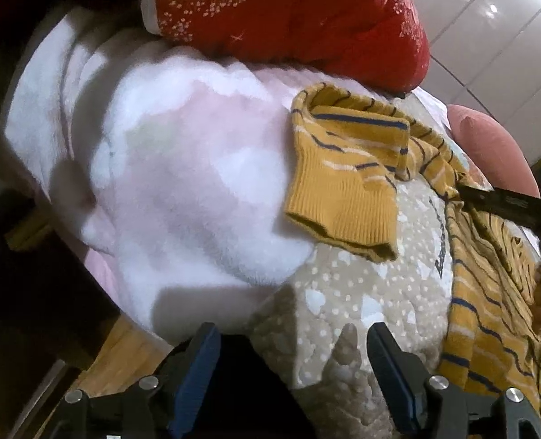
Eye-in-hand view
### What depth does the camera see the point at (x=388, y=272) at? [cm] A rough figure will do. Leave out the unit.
16

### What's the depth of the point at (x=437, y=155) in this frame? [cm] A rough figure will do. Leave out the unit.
29

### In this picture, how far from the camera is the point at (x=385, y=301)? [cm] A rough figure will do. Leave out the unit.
15

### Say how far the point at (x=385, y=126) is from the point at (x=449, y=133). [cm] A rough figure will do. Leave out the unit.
77

